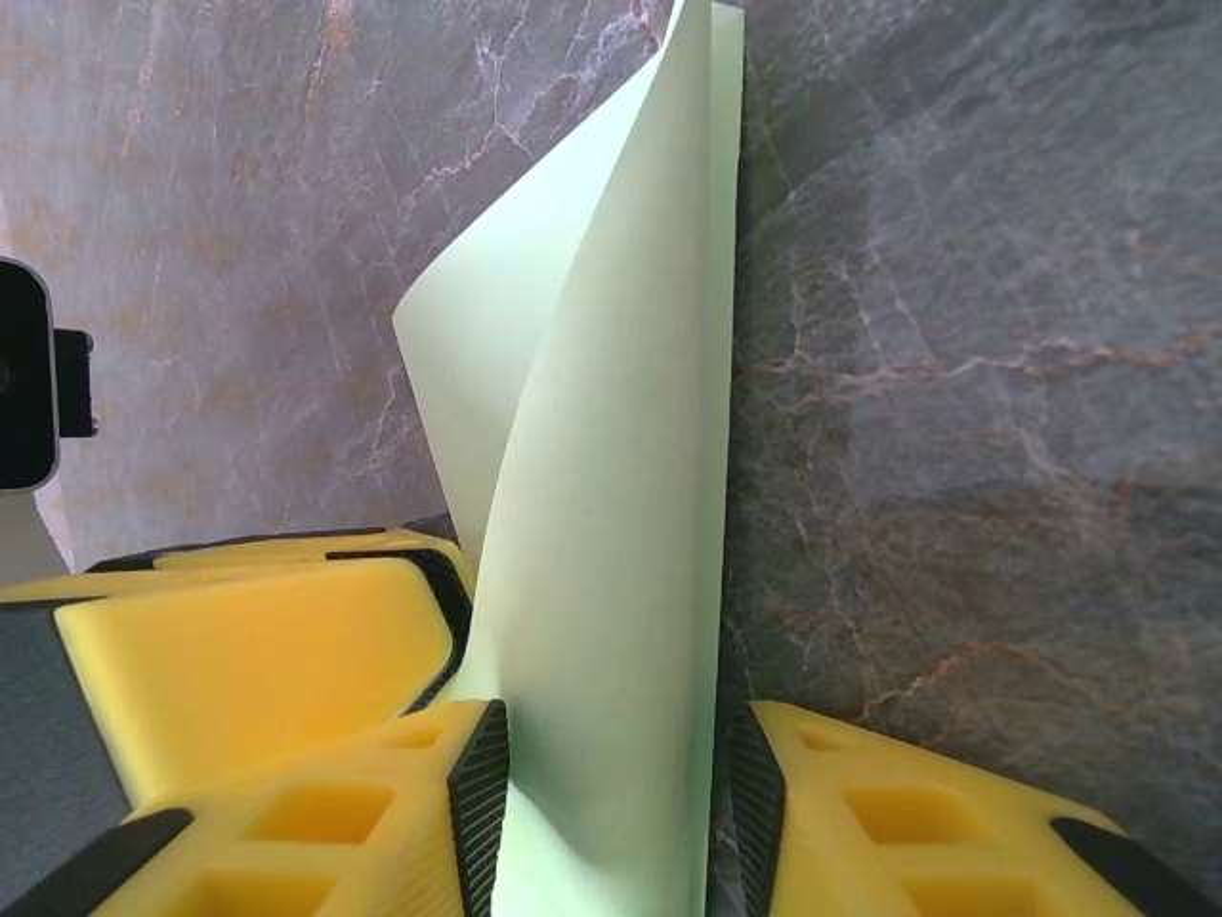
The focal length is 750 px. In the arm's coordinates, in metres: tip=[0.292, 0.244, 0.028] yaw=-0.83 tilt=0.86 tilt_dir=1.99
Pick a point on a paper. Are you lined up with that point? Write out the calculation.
Paper: at (611, 575)
Where the gripper would land if lowered vertically: (621, 733)
Offset right in the picture ~ 0.005 m
Offset up in the picture ~ 0.024 m
Picture right, in the arm's axes = (cos(yaw), sin(yaw)) = (cos(-0.83), sin(-0.83)) = (0.675, -0.738)
Picture up, in the arm's axes = (-sin(yaw), cos(yaw)) = (0.738, 0.675)
Move = offset right * picture right + offset up * picture up = 0.005 * (0.675, -0.738) + 0.024 * (0.738, 0.675) = (0.021, 0.013) m
Goal = tip + move = (0.292, 0.244) + (0.021, 0.013) = (0.313, 0.257) m
Distance to move = sqrt(0.021**2 + 0.013**2) = 0.025 m
Lined up (within 0.02 m)? 0.025 >= 0.02, so no
